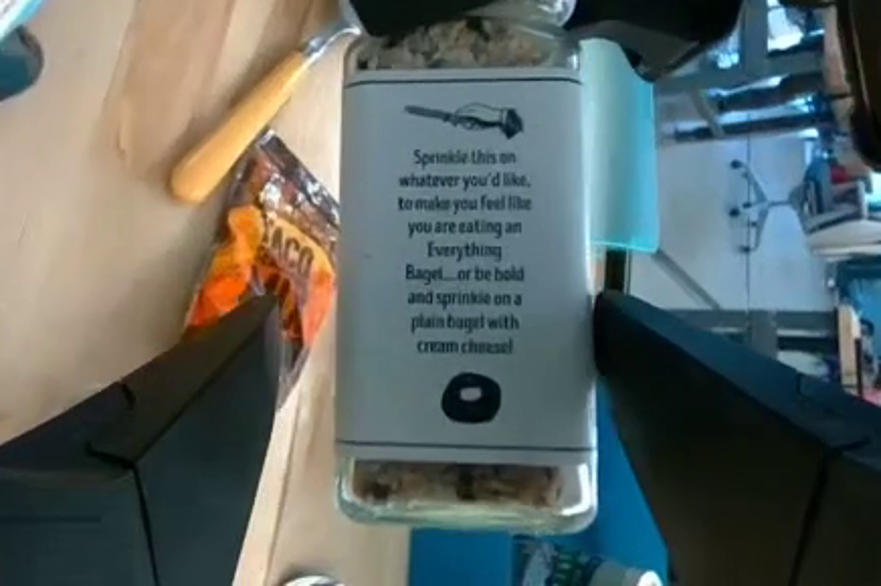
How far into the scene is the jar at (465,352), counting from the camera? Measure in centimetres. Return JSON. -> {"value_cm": 10.4}
